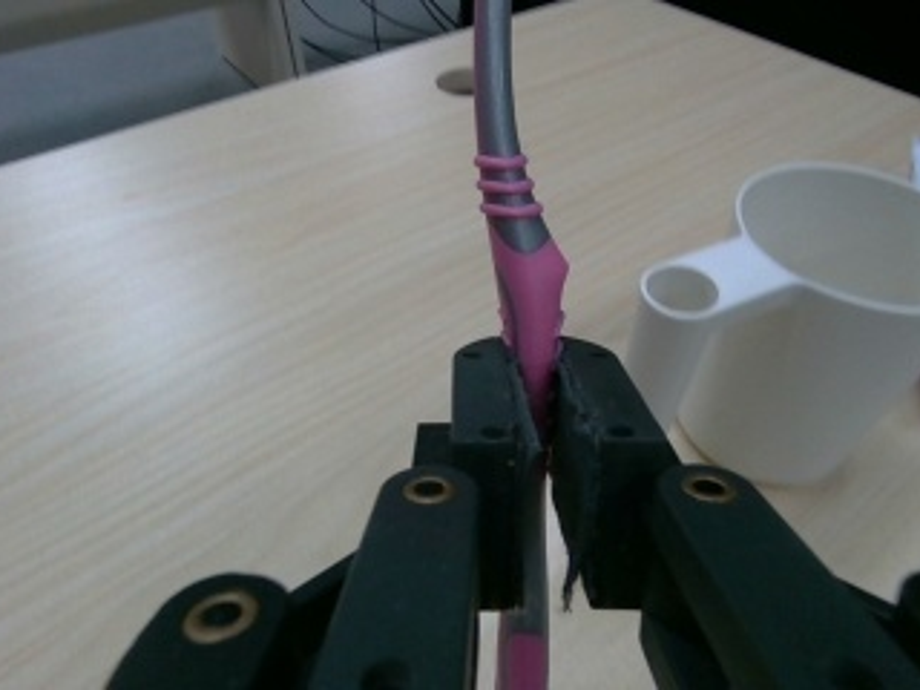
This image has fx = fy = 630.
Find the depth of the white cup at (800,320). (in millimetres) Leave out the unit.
178

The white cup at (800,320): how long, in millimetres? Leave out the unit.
113

